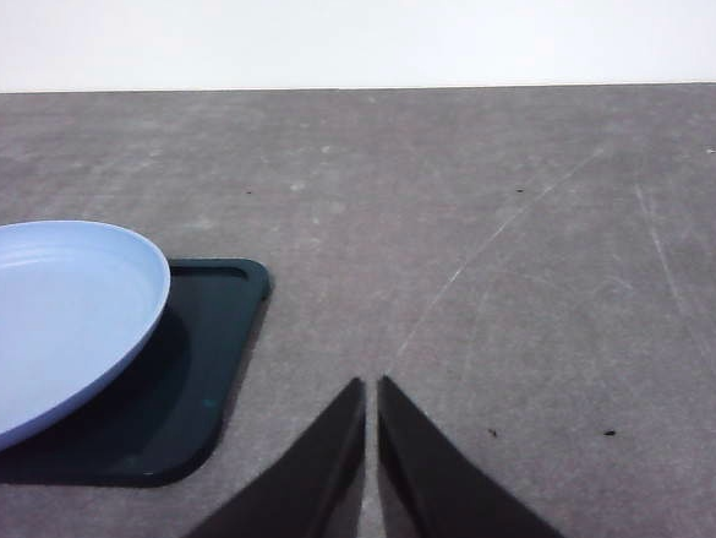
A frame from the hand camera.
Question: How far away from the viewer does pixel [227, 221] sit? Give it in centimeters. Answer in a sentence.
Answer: Looking through the camera, pixel [227, 221] is about 43 centimeters away.

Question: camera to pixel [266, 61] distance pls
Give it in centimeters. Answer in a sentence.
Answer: Measured from the camera, pixel [266, 61] is 70 centimeters away.

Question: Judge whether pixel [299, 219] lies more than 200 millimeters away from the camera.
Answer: Yes.

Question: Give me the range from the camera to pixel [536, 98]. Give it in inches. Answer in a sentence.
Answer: Pixel [536, 98] has a depth from the camera of 26 inches.

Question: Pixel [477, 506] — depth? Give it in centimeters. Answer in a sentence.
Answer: Looking through the camera, pixel [477, 506] is about 7 centimeters away.

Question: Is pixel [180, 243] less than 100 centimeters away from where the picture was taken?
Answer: Yes.

